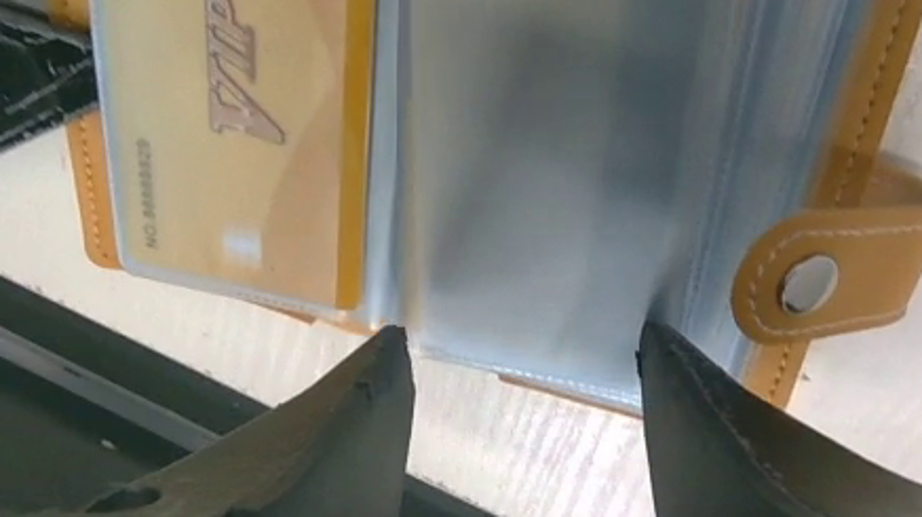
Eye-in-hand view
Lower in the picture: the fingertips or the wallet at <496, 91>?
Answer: the fingertips
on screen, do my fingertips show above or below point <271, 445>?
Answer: above
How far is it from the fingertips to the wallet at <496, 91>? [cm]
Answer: 4.4 centimeters
